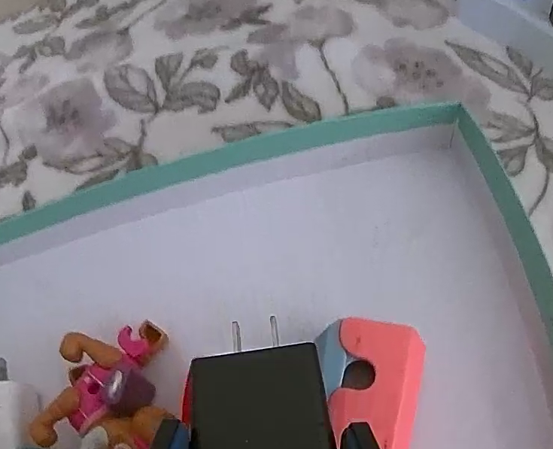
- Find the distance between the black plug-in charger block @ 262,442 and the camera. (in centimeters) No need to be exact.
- I'd say 11cm.
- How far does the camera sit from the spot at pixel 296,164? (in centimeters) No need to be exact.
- Looks like 21cm.
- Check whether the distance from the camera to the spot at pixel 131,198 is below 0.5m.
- Yes
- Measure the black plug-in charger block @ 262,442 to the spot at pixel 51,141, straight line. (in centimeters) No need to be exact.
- ~24cm
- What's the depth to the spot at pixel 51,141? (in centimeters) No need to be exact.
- 27cm from the camera.
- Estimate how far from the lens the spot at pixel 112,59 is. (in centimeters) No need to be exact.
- Maybe 30cm.
